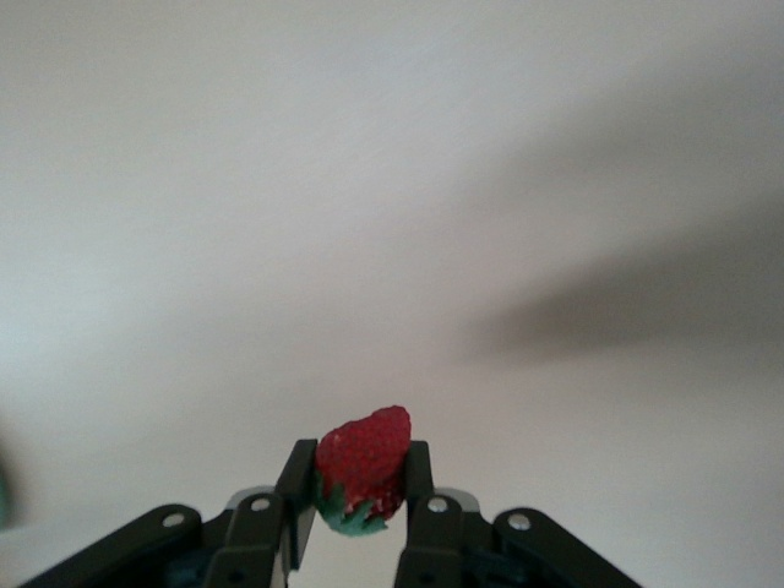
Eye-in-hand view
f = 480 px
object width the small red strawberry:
0.025 m.
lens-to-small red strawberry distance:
0.132 m.
